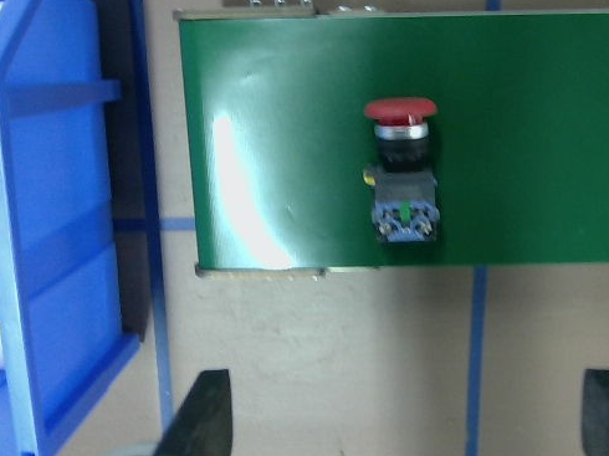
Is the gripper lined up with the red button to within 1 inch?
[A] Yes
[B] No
B
